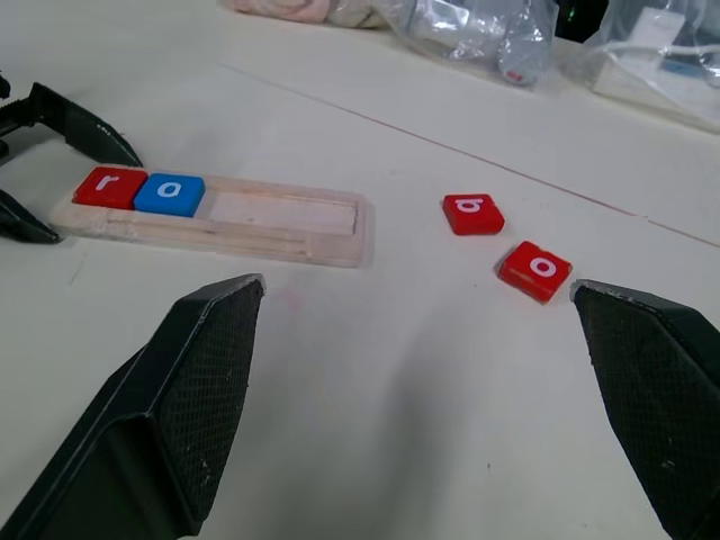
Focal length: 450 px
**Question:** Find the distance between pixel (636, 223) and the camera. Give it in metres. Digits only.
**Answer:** 0.298

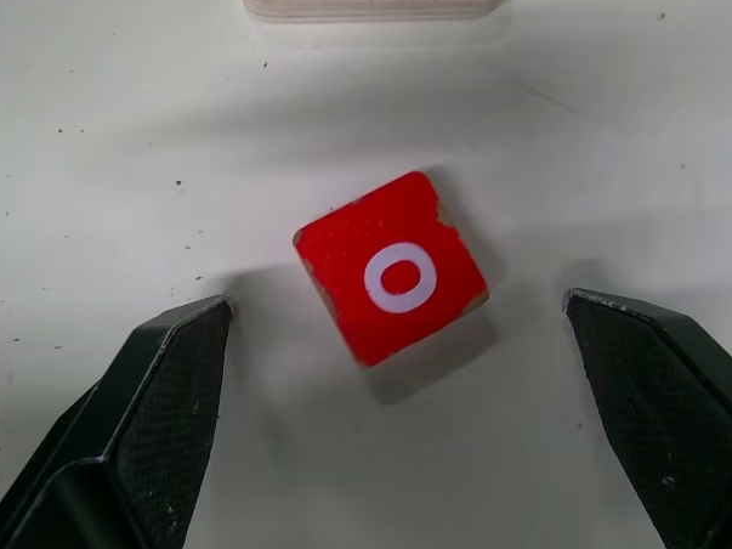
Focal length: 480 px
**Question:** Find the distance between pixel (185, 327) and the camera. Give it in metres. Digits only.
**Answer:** 0.077

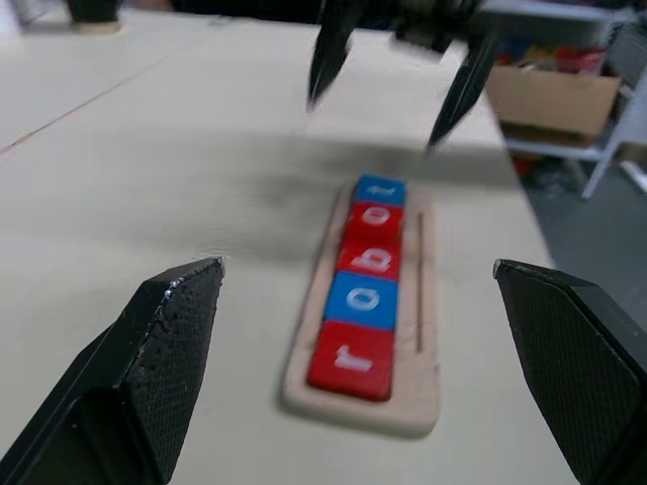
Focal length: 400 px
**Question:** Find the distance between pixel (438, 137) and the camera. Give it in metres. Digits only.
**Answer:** 0.218

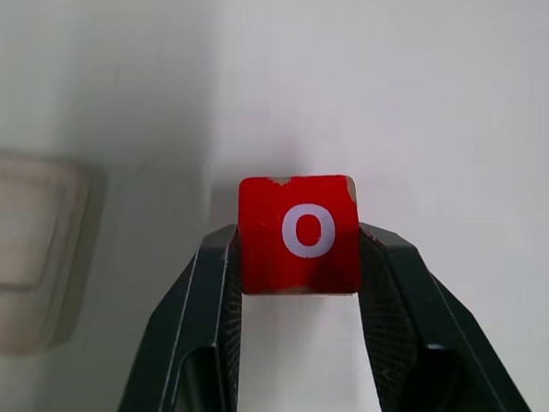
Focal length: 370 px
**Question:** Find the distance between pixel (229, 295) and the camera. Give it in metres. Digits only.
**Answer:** 0.069

